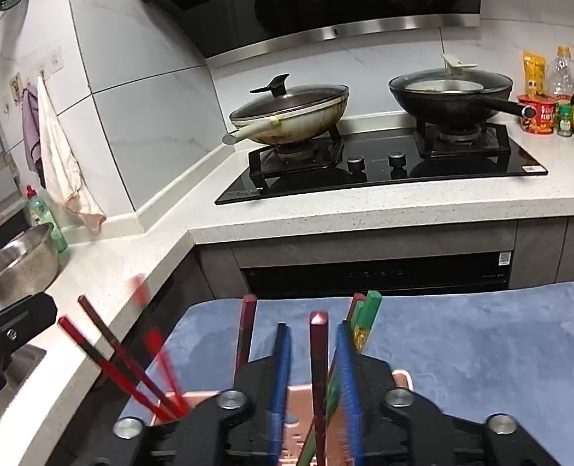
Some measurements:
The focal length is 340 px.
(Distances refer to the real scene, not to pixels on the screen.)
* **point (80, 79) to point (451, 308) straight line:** 84.6 centimeters
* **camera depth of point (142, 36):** 76.2 centimeters
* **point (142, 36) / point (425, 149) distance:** 81.4 centimeters
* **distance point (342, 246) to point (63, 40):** 79.6 centimeters
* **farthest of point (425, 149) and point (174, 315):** Point (425, 149)
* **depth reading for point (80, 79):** 60.3 centimeters
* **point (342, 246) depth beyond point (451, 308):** 24.9 centimeters
